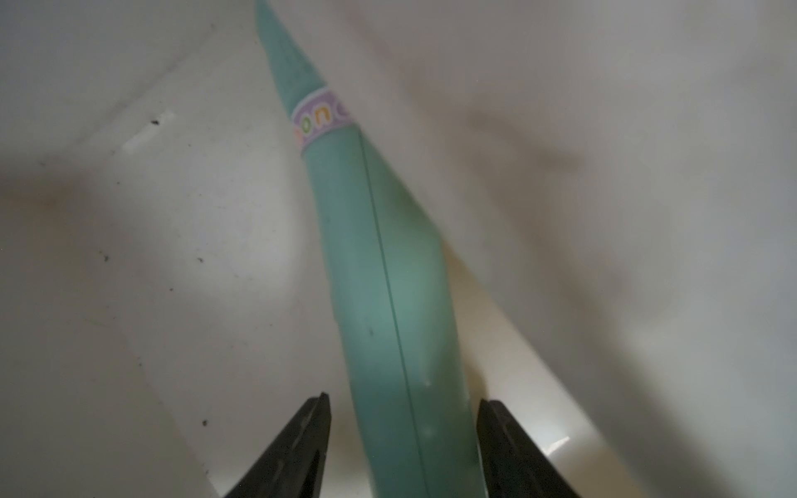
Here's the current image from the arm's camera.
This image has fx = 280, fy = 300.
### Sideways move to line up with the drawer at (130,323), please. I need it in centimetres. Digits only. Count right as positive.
-10.5

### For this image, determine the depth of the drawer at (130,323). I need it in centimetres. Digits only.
10.8

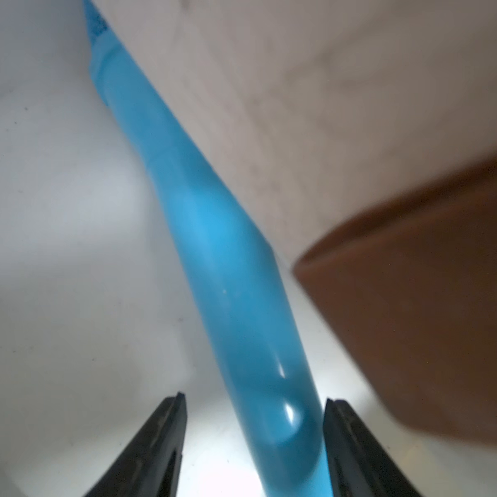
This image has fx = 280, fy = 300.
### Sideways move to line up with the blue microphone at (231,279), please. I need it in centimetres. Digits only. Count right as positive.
-0.7

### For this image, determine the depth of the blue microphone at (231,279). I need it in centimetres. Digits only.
8.8

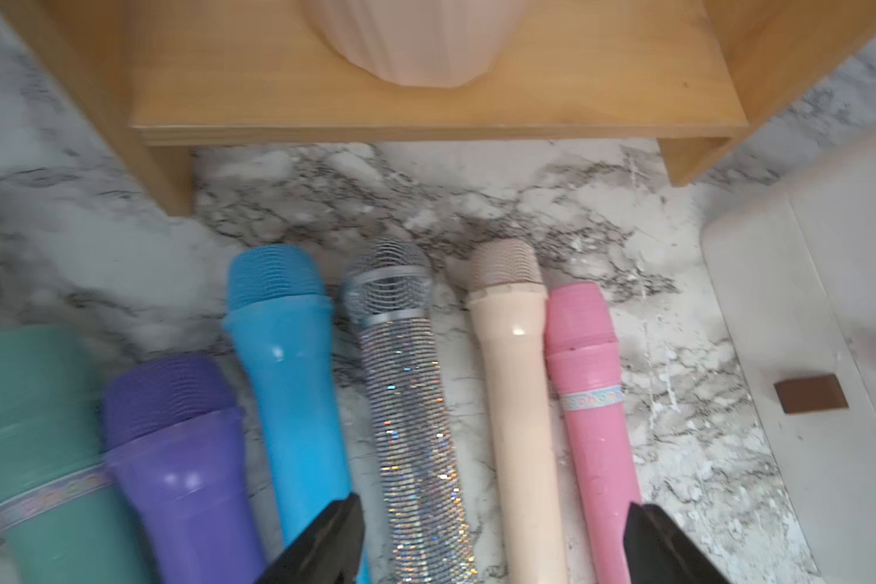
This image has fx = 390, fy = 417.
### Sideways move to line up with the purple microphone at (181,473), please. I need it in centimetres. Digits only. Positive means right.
-12.6

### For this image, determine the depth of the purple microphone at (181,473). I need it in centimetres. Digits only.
15.8

